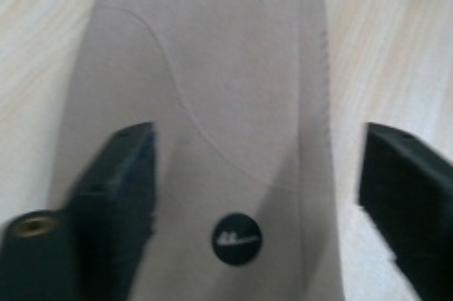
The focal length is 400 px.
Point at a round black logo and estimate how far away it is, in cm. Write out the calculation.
Pixel: (236, 238)
Edges: (219, 257), (255, 221)
Size in pixels = √((255 - 219)² + (257 - 221)²) = 51 px
Actual size ≈ 1.7 cm
Depth = focal length · actual size / size in pixels = 400 · 1.7 / 51 = 13.3 cm
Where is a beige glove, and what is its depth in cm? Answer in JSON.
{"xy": [201, 62], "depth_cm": 17.0}
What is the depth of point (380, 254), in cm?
14.3
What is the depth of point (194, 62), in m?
0.17
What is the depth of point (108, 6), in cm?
17.4
